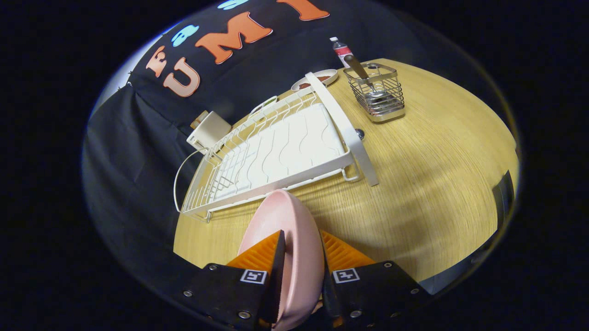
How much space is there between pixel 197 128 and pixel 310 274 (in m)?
0.65

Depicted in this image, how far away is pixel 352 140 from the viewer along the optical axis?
0.11 m

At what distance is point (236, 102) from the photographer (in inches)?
27.32

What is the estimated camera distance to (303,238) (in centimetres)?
9.6

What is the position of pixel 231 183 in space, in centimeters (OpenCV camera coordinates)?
(-16.5, 3.5, 34.2)

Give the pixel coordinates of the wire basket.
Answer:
(375, 92)

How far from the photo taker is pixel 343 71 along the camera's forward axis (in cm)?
19.9

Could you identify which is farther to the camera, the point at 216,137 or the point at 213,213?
the point at 216,137

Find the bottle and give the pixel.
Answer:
(341, 49)

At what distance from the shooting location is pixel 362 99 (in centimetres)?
20.6

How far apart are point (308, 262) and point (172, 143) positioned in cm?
113.4

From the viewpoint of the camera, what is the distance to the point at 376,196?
16.0 centimetres

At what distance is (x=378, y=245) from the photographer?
125mm

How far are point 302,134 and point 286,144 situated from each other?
0.04 metres

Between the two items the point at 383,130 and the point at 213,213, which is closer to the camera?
the point at 383,130

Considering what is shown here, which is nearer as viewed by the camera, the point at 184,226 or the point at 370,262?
the point at 370,262

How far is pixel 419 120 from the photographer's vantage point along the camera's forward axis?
0.18 metres

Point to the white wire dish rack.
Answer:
(276, 151)

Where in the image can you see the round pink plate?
(287, 239)

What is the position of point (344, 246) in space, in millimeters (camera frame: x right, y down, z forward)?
(36, 69, 103)

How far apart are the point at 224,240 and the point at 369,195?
11.42 inches
